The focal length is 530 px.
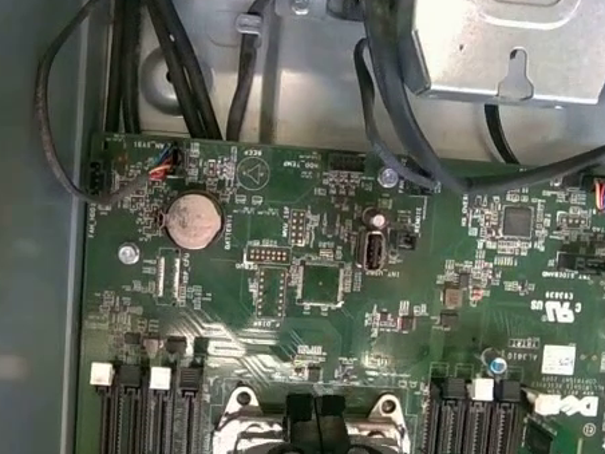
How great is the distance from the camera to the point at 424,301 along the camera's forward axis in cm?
20.6

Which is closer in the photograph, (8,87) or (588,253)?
(8,87)

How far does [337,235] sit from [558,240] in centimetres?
8.6

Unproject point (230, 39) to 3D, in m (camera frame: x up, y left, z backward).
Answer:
(0.074, 0.028, -0.208)

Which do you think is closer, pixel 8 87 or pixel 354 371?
pixel 8 87

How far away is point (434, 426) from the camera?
0.678ft

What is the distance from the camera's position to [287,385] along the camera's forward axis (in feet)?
0.669

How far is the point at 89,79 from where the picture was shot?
0.188m

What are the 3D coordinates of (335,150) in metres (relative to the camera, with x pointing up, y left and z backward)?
(0.029, -0.012, -0.198)

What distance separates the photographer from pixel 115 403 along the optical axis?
19.6 centimetres

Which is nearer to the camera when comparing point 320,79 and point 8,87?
point 8,87

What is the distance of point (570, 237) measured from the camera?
0.208 metres

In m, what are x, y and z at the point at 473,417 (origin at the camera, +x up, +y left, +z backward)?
(-0.072, -0.065, -0.206)

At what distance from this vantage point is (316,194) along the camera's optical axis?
0.199 m

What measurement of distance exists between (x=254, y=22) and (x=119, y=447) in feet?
0.557

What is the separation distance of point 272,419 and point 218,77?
5.22 inches

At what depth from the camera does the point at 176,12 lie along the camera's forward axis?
0.195 meters

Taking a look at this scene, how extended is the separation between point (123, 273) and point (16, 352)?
5.2 cm

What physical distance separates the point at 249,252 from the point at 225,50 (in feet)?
0.265

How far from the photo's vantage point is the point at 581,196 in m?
0.207

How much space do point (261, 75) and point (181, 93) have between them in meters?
0.032
